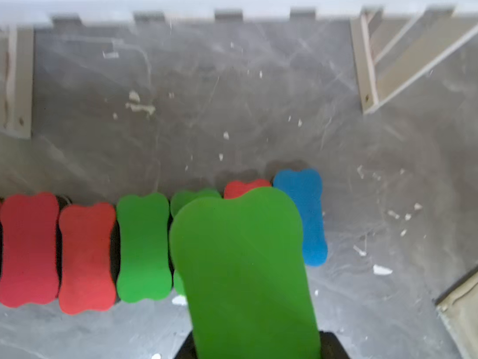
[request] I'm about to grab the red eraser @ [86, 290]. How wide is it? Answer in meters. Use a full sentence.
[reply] The breadth of the red eraser @ [86, 290] is about 0.032 meters.
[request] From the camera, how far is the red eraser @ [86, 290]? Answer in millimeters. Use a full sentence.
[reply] The range from the camera to the red eraser @ [86, 290] is 201 millimeters.
